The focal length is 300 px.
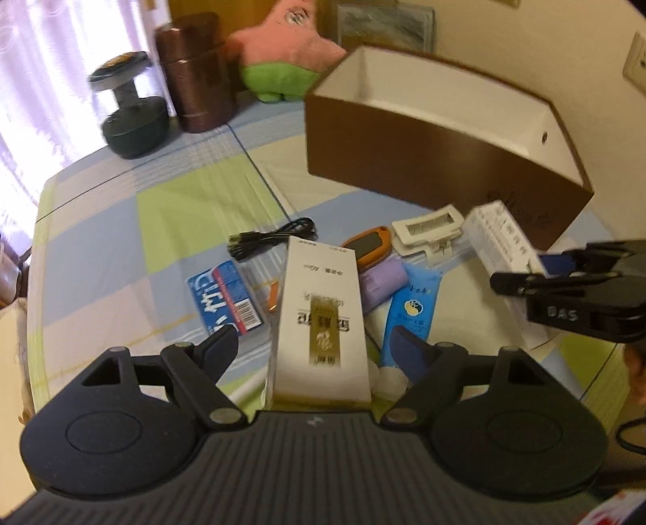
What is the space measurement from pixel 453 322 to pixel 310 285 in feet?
0.517

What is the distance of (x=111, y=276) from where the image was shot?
11.85 inches

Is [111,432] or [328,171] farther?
[328,171]

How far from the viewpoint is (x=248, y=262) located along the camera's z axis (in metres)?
0.315

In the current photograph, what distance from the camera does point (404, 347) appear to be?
0.397 feet

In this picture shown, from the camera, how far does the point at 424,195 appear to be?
33.6 centimetres

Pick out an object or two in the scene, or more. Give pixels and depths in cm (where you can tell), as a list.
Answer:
- purple tube (382, 279): 27.0 cm
- white-and-gold carton (321, 323): 19.7 cm
- blue tube (416, 303): 27.7 cm
- checked tablecloth (121, 226): 34.1 cm
- white clip (428, 230): 31.1 cm
- black usb cable (271, 240)

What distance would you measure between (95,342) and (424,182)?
16.15 inches

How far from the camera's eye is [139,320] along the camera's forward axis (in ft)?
0.898

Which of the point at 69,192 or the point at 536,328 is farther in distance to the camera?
the point at 69,192

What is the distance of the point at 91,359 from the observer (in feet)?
0.805

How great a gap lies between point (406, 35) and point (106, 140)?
59.3 cm

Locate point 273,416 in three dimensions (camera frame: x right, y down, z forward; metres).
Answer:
(-0.009, 0.036, 0.060)

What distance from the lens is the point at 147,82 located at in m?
0.373

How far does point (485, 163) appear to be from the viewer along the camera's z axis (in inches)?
10.30

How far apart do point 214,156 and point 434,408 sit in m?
0.434

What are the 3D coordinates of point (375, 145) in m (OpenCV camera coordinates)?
(0.065, -0.120, 0.305)

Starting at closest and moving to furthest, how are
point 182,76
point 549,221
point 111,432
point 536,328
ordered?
1. point 111,432
2. point 536,328
3. point 549,221
4. point 182,76
